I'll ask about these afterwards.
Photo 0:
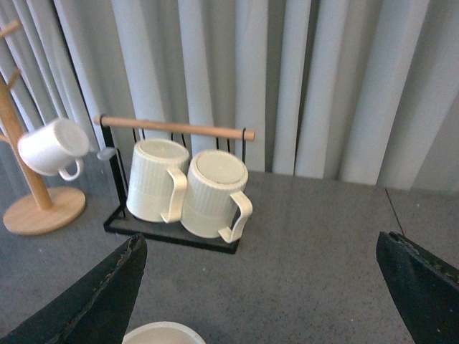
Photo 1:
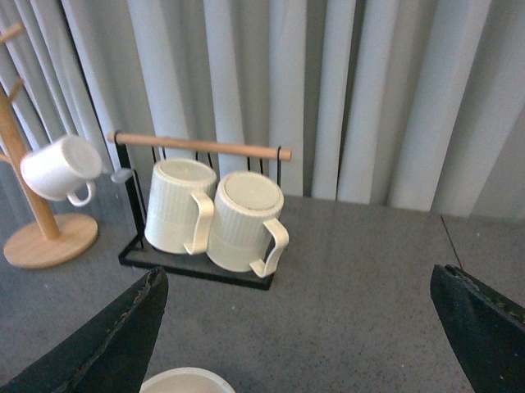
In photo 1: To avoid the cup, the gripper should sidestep right.
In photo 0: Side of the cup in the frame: left.
